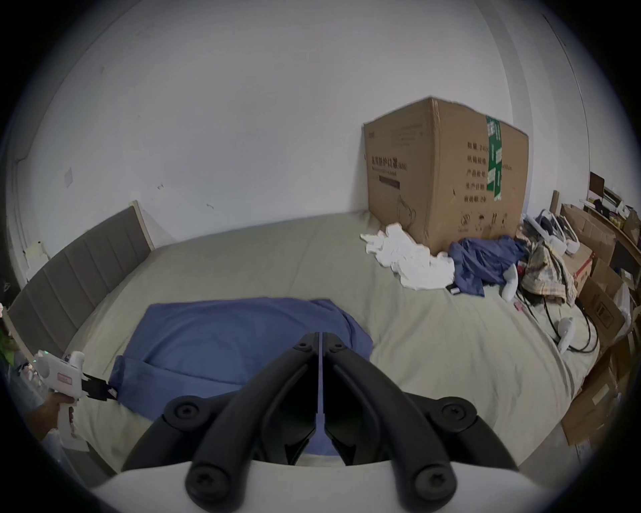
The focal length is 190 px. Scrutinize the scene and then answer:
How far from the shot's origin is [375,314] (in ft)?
1.30

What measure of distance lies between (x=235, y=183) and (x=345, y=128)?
67.3cm

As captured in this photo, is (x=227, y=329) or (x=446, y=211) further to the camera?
(x=446, y=211)

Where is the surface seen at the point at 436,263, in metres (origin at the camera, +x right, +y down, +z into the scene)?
(0.324, 0.016, 0.465)

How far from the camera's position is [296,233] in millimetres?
852

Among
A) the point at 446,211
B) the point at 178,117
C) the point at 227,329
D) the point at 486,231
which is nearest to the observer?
the point at 227,329

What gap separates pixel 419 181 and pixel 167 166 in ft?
4.30

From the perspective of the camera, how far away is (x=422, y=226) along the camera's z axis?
1.719ft

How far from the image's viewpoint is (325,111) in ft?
2.63

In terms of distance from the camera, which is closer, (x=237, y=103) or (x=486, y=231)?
(x=486, y=231)

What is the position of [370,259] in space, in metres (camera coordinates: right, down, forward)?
(0.161, 0.006, 0.598)

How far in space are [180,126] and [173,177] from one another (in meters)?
0.32

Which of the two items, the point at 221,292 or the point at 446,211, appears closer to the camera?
the point at 446,211

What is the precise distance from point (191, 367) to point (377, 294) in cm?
46.2

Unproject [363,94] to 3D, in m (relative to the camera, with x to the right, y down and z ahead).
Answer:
(0.233, -0.870, 0.756)

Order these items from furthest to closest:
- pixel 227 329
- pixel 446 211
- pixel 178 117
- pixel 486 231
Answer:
pixel 178 117 > pixel 486 231 > pixel 446 211 > pixel 227 329

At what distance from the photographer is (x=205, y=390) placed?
25.6cm

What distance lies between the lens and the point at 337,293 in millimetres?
474

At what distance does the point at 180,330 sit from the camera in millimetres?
386

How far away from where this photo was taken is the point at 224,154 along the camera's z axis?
0.86 metres

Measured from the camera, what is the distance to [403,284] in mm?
459

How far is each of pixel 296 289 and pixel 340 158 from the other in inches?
30.62

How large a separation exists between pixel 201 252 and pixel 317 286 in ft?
2.13
